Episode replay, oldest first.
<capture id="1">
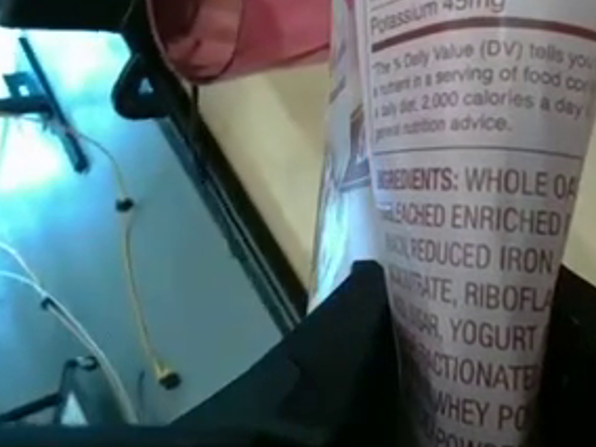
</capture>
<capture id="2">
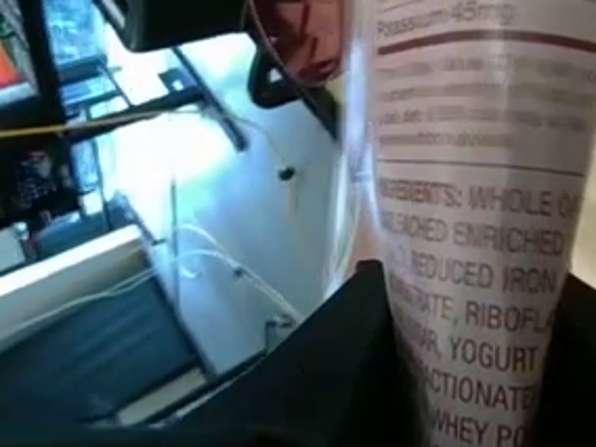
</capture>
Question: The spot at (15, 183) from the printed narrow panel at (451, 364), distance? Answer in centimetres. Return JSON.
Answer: {"result_cm": 266.4}

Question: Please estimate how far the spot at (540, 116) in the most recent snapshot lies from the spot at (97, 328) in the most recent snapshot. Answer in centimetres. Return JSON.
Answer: {"result_cm": 482.7}

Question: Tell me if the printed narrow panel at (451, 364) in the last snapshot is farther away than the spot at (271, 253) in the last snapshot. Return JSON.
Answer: {"result": false}

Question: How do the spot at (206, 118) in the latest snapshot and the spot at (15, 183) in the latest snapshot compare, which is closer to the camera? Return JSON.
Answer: {"result": "spot at (15, 183) in the latest snapshot"}

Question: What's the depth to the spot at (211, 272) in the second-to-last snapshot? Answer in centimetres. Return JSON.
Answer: {"result_cm": 243.9}

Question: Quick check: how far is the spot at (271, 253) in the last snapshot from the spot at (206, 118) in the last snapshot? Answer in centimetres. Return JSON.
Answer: {"result_cm": 73.9}

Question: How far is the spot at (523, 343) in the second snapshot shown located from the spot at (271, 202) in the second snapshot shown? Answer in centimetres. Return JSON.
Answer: {"result_cm": 309.0}

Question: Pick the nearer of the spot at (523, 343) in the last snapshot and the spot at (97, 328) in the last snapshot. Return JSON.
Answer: {"result": "spot at (523, 343) in the last snapshot"}

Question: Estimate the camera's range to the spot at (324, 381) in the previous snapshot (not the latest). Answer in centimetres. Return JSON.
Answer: {"result_cm": 6.8}

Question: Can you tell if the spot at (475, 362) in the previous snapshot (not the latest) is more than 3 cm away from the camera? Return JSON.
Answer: {"result": true}

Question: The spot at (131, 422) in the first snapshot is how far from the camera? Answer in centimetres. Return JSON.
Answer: {"result_cm": 322.9}

